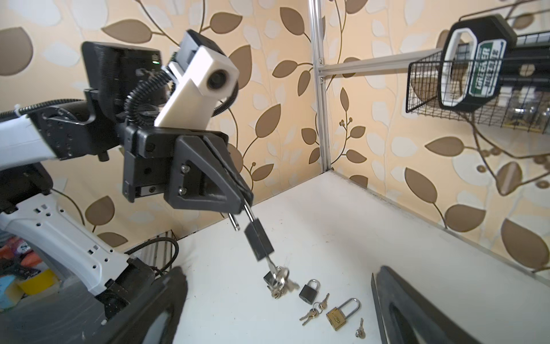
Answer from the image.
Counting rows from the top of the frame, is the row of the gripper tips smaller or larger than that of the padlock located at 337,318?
smaller

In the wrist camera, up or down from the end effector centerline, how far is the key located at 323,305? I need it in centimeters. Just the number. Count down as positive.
35.0

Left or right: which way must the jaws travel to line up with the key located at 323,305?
right

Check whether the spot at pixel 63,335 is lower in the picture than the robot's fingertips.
yes

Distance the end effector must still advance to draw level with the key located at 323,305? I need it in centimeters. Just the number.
18.4

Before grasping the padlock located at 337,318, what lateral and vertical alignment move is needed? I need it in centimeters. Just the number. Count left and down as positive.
[-11.2, 33.8]

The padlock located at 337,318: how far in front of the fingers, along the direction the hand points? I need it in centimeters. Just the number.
15.4

